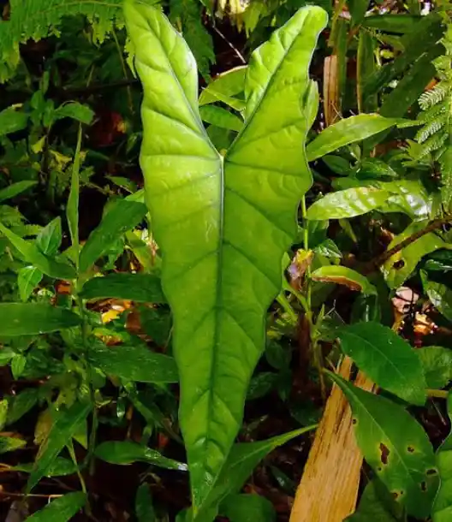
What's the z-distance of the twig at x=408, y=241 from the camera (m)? 0.823
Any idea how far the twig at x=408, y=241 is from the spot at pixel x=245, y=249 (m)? 0.274
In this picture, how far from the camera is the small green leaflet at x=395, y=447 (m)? 0.705
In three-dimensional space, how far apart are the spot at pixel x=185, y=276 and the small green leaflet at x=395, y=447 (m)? 0.222
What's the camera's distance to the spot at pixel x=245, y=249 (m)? 0.587
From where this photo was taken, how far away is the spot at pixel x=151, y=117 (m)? 0.593
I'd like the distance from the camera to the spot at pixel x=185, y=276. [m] 0.584
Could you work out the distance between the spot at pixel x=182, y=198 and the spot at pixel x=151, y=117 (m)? 0.051
